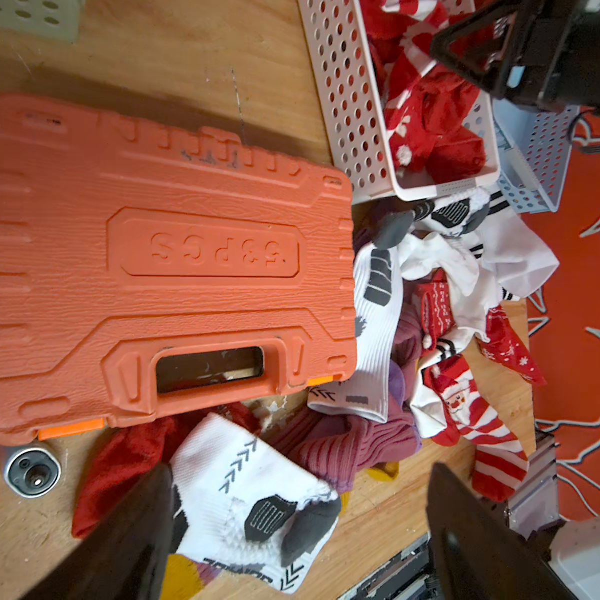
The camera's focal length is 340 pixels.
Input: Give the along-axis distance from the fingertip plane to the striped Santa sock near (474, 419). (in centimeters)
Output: 26.4 cm
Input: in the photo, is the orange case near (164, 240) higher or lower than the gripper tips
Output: Higher
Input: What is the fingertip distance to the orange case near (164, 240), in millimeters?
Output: 177 mm
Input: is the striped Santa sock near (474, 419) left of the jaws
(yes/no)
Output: No
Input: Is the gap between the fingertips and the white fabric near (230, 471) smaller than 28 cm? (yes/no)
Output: Yes
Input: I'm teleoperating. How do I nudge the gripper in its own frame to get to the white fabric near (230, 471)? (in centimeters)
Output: 5.2 cm left; 14.7 cm down; 11.1 cm forward
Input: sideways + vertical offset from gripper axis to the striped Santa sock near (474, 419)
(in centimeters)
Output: 23.4 cm right; 25.8 cm down
